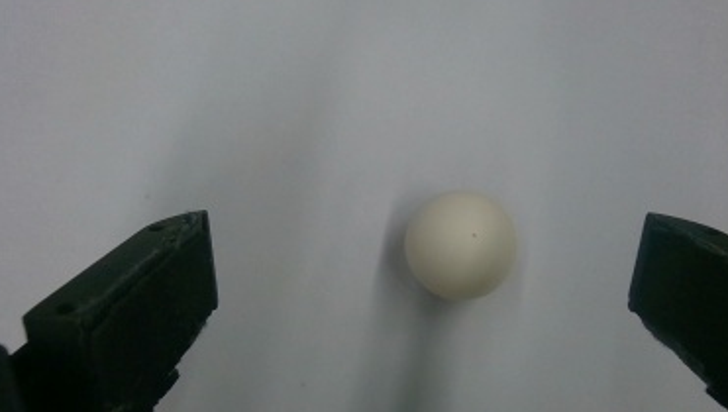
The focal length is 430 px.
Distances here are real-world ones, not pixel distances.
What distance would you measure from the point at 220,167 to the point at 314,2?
9.4cm

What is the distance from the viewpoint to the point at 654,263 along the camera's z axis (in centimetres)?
8.2

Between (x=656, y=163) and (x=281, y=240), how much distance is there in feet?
0.533

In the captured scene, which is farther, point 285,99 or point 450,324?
point 285,99

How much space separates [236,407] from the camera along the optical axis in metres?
0.162

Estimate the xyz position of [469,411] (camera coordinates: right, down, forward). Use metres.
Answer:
(0.039, 0.076, 0.156)

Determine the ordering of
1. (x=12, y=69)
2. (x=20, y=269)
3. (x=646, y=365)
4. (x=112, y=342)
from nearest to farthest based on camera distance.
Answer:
(x=112, y=342) < (x=646, y=365) < (x=20, y=269) < (x=12, y=69)

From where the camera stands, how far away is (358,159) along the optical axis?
0.605 feet

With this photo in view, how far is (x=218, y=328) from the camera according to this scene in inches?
6.69

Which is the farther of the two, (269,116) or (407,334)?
(269,116)

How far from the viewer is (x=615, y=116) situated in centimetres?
18.2

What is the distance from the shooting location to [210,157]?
19.0 cm

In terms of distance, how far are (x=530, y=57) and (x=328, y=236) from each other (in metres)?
0.124

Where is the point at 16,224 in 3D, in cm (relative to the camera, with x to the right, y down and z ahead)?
(-14.9, 0.8, 18.8)

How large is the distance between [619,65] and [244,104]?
173 millimetres

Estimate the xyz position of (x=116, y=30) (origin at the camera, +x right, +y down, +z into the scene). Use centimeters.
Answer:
(-12.2, -8.7, 21.1)

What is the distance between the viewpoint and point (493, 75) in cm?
19.1

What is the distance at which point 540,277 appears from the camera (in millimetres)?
167

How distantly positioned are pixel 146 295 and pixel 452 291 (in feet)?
0.345

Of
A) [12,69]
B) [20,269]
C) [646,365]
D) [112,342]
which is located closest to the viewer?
[112,342]

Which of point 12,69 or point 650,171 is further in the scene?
point 12,69

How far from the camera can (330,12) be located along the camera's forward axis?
0.206 meters

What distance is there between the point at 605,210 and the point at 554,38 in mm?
85
